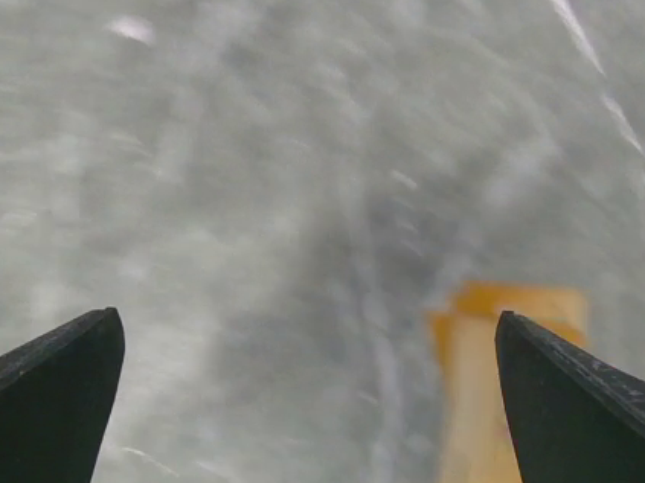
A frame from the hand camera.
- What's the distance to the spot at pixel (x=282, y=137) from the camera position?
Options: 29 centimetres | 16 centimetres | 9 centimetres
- 29 centimetres
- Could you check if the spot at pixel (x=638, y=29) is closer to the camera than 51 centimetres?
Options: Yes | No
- Yes
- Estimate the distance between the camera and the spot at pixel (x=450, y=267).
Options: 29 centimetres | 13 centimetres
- 29 centimetres
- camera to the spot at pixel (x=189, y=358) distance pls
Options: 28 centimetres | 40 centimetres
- 28 centimetres
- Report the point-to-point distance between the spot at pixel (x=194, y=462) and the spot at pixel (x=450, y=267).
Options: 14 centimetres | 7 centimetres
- 14 centimetres
